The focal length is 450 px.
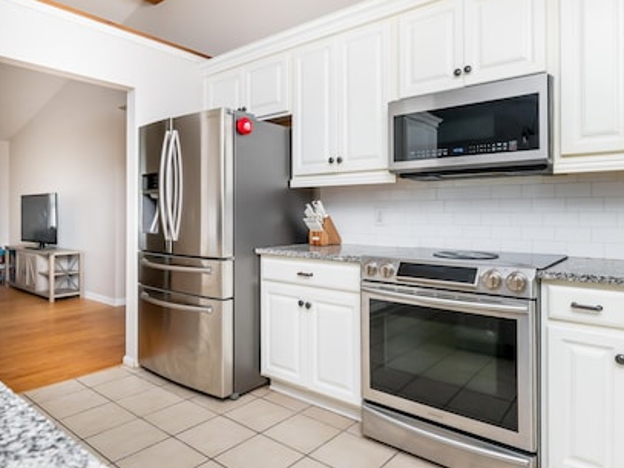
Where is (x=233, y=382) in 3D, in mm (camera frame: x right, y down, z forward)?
(-483, 909, 2732)

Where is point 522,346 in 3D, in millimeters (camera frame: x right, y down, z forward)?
(834, 445, 1821)

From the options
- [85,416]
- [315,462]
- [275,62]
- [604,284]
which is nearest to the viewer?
[604,284]

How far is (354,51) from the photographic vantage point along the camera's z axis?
264 cm

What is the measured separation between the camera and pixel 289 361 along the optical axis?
2699 mm

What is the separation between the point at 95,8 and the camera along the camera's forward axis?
4.39 meters

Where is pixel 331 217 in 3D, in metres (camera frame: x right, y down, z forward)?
(0.14, -0.12, 3.21)

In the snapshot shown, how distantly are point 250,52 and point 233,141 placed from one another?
0.87 m

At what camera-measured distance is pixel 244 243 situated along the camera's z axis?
2.76 meters

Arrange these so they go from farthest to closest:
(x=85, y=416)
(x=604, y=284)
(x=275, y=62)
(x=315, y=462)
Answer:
(x=275, y=62) > (x=85, y=416) > (x=315, y=462) > (x=604, y=284)

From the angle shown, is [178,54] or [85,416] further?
[178,54]

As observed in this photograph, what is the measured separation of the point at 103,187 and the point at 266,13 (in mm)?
3259

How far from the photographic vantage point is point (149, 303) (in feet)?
10.0

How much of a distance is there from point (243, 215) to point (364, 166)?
79 centimetres

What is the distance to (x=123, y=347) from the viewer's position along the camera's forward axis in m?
3.77

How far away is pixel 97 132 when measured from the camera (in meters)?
5.64

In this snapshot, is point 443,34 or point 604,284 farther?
point 443,34

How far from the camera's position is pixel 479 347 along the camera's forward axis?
1.94 metres

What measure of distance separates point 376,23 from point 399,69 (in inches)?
13.0

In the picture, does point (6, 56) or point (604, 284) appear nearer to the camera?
point (604, 284)

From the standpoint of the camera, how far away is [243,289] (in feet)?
9.08

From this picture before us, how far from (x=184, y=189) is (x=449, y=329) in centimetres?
176

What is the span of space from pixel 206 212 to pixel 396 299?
4.11 feet
